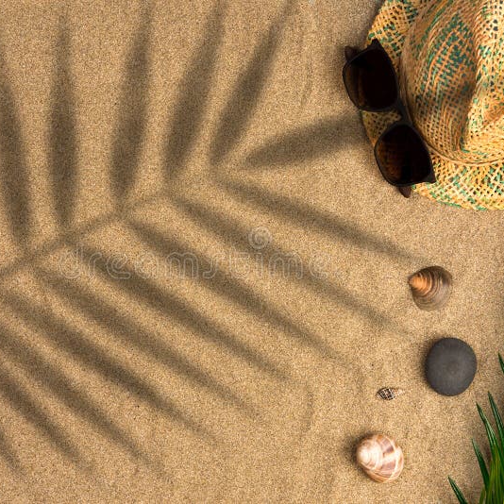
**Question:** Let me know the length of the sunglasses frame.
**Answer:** ~12.7 centimetres

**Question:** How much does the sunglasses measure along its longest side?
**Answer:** ~12.8 centimetres

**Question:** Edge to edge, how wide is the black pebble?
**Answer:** ~4.7 centimetres

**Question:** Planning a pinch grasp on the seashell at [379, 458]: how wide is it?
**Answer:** ~3.9 centimetres

